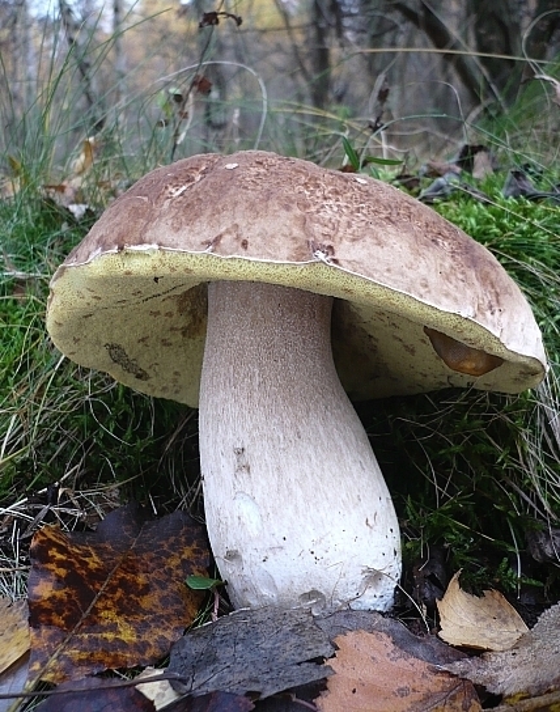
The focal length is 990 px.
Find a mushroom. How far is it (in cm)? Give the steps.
Position in the image: (291, 351)
Edges: (169, 166), (393, 598)
Size in pixels = √((393 − 169)² + (598 − 166)²) = 487 px
Physical size ≈ 14.3 cm
Distance from the camera = focal length × physical size / size in pixels = 990 × 14.3 / 487 = 29.1 cm
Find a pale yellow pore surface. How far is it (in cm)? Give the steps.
Position in the image: (169, 323)
Edges: (51, 304), (542, 355)
Size in pixels = √((542 − 51)² + (355 − 304)²) = 494 px
Physical size ≈ 16.1 cm
Distance from the camera = focal length × physical size / size in pixels = 990 × 16.1 / 494 = 32.3 cm
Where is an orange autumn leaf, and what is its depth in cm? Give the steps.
Position in the image: (111, 593)
Edges: (32, 651), (202, 528)
Size in pixels = √((202 − 32)² + (651 − 528)²) = 210 px
Physical size ≈ 6.0 cm
Distance from the camera = focal length × physical size / size in pixels = 990 × 6.0 / 210 = 28.3 cm
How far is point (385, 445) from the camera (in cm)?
36.6
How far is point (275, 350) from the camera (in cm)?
30.6
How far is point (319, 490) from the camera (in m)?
0.294
